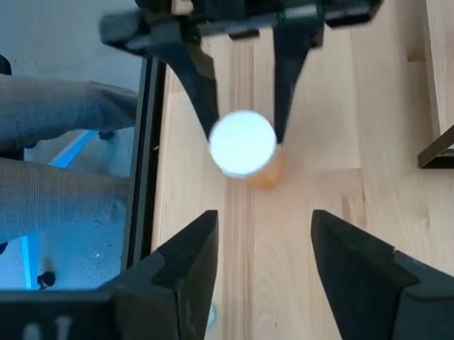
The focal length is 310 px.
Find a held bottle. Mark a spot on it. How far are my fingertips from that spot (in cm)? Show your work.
Where the fingertips would meet: at (268, 223), depth ≈ 10.9 cm
Held bottle: at (243, 144), depth ≈ 20.1 cm
Ahead = object depth − fingertip depth = 20.1 − 10.9 = 9.2 cm
Right of the fingertips ≈ -0.7 cm
Down from the fingertips ≈ -3.6 cm
Straight-line distance = √(ahead² + right² + down²) = √(9.2² + (-0.7)² + (-3.6)²) = 9.9 cm
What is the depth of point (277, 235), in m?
0.27
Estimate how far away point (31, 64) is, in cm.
157.5
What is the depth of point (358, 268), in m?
0.07
